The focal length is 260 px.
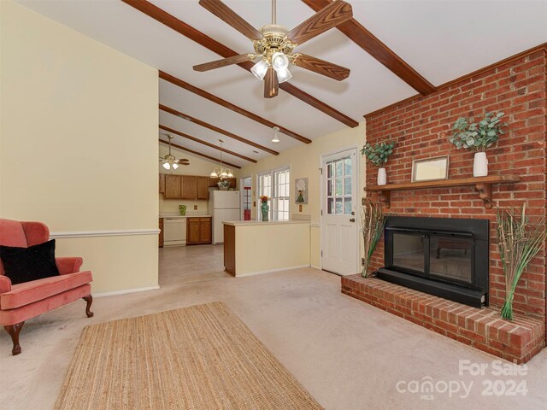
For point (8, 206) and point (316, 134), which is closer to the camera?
point (8, 206)

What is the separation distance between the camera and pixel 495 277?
2.46 meters

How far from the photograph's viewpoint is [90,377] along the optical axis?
5.81ft

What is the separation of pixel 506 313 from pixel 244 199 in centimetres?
694

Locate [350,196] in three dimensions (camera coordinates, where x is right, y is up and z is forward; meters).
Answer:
(1.25, 0.15, 4.21)

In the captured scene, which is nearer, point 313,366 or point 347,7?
point 347,7

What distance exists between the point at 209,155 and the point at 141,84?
13.4 ft

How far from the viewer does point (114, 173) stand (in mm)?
3543

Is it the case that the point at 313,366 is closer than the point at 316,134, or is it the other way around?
the point at 313,366

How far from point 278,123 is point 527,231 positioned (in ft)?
11.9

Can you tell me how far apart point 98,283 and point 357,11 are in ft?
13.8

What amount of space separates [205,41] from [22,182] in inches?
107

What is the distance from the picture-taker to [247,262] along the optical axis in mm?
4461

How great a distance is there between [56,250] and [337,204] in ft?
13.3

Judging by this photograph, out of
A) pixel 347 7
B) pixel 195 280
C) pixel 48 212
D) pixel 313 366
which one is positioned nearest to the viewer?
pixel 347 7

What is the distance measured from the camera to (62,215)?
329cm

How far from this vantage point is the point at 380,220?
3.51m

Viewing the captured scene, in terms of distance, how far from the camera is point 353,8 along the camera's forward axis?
7.07 feet

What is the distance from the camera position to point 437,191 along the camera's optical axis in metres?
2.96

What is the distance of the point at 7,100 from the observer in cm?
301

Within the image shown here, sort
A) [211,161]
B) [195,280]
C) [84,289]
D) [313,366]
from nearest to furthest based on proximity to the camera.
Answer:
[313,366]
[84,289]
[195,280]
[211,161]

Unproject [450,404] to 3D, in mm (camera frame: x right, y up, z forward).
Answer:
(1070, -1204, 1569)

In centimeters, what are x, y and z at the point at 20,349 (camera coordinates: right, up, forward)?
(-205, -117, 211)
